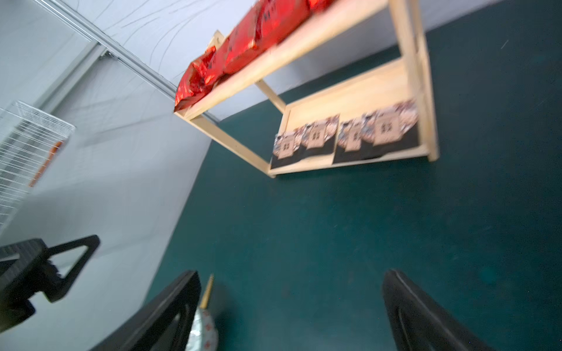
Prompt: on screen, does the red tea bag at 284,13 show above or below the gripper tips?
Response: In the picture, the red tea bag at 284,13 is above the gripper tips.

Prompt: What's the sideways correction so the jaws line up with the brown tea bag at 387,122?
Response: 15.4 centimetres to the right, roughly.

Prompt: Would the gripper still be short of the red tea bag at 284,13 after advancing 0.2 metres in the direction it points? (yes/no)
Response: no

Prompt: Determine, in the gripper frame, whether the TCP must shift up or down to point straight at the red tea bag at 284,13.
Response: It's up.

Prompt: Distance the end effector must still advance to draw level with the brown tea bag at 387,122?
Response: 24.3 centimetres forward.

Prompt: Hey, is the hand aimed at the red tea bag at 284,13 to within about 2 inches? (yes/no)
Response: no

